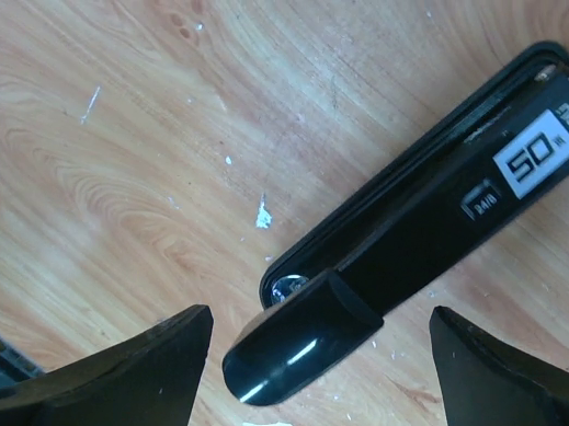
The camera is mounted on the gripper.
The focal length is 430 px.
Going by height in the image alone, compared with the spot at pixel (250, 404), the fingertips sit higher.
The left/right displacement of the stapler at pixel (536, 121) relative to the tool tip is 0.057 metres right.
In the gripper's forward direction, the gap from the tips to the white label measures 0.012 metres.
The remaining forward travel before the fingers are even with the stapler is 0.016 metres.
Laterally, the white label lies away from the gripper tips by 0.059 metres right.
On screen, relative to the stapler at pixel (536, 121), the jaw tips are lower.
